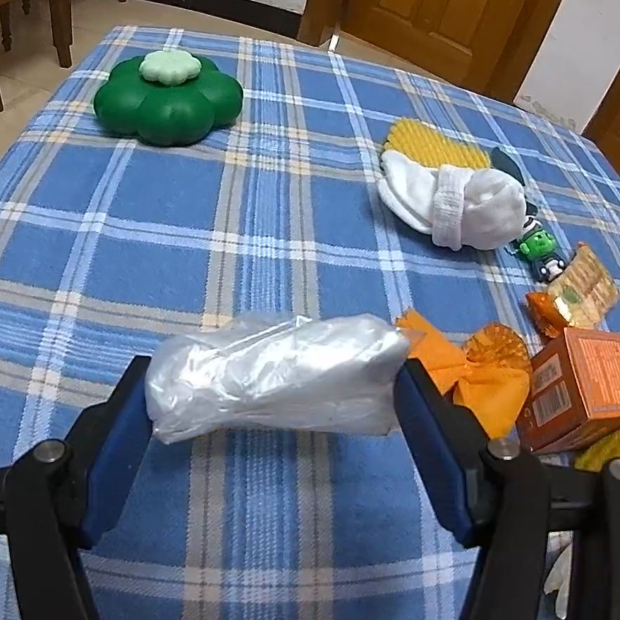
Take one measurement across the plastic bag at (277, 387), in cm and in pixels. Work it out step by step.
Actual span: about 3.0 cm
Endpoints: (275, 319), (279, 427)
Apparent span = sqrt((279 - 275)^2 + (427 - 319)^2) = 108 px
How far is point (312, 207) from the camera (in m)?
0.240
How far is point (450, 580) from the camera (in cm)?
12.1
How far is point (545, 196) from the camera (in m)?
0.308
